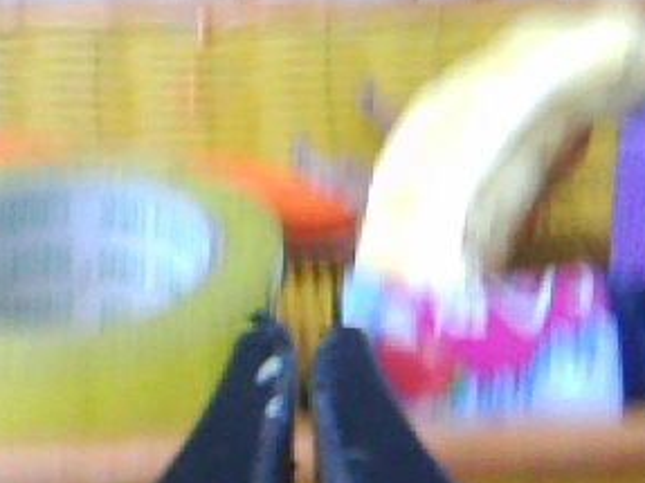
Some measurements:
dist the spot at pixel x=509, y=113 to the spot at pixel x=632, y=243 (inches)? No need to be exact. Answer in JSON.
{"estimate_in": 2}
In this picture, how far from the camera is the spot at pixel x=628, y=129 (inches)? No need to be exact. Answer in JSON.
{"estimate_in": 13}
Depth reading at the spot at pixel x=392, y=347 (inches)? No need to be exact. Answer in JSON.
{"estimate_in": 10}
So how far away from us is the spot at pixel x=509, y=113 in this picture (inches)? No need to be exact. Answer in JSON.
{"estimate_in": 13}
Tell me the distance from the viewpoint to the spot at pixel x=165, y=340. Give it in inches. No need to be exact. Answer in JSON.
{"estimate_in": 9}
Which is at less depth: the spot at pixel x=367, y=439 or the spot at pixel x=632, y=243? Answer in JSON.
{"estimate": "spot at pixel x=367, y=439"}
